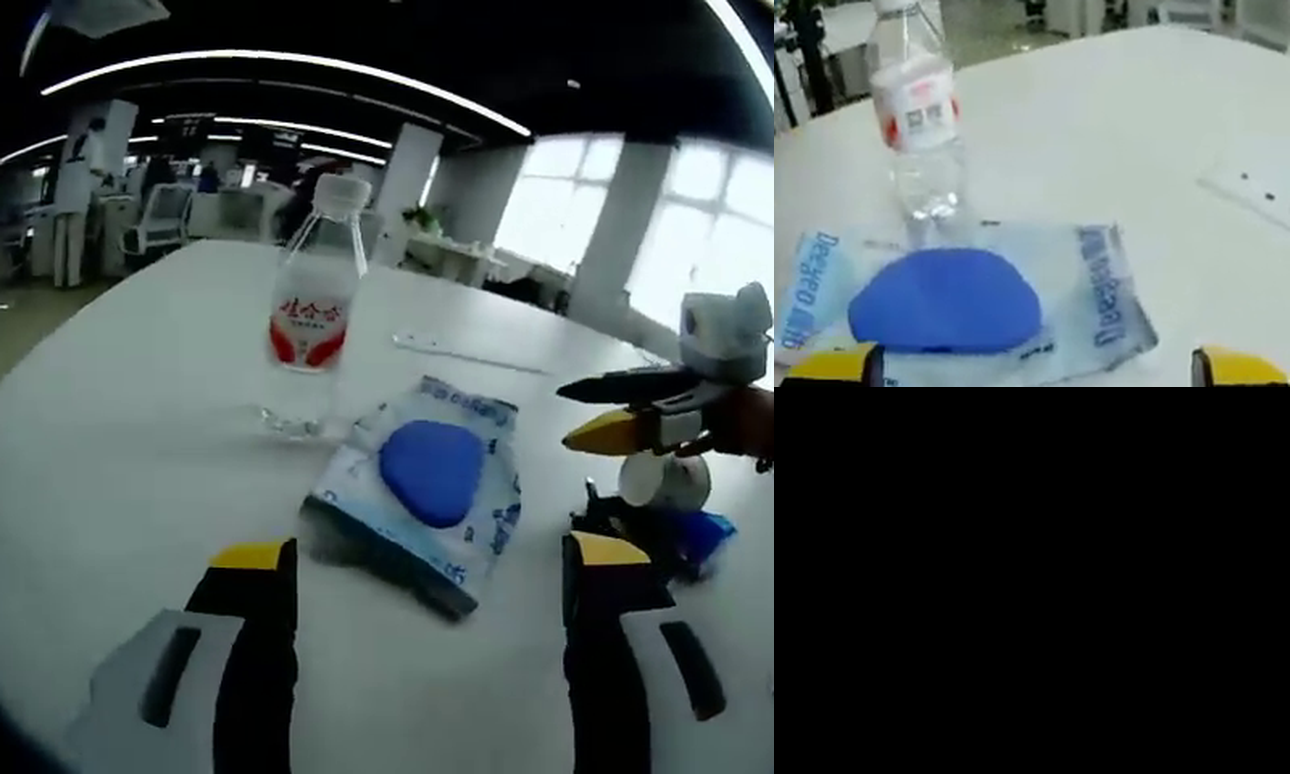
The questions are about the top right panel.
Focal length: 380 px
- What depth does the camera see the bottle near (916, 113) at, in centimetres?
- 23.3 cm
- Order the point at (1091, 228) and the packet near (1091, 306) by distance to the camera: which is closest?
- The packet near (1091, 306)
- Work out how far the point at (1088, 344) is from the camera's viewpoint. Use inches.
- 7.0 in
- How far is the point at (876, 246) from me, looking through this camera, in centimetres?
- 24.5 cm
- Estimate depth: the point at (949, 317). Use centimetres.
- 19.6 cm
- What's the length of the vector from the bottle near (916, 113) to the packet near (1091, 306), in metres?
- 0.156 m
